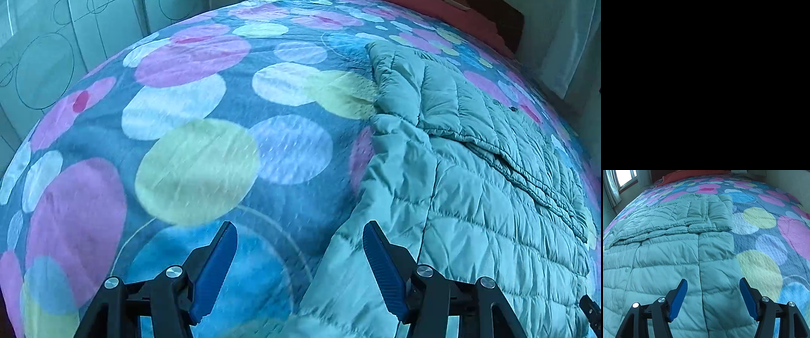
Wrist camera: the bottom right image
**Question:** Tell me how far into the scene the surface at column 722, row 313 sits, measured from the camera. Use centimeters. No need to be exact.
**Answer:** ~10 centimeters

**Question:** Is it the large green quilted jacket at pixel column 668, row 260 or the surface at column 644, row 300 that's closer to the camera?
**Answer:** the surface at column 644, row 300

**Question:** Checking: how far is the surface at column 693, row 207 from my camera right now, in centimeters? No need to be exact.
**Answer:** ~25 centimeters

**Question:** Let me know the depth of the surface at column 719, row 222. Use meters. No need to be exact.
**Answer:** ~0.19 meters

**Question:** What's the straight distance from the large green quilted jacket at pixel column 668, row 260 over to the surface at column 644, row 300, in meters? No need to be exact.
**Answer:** ~0.08 meters

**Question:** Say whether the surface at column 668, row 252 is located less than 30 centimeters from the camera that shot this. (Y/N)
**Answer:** Y

